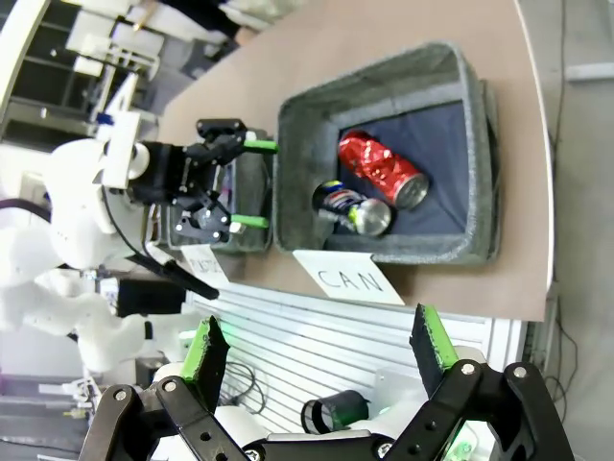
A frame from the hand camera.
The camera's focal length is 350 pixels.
Question: I need the width of the red can at (x=363, y=156). Give it in centimetres. Leave out the unit.
Answer: 4.4

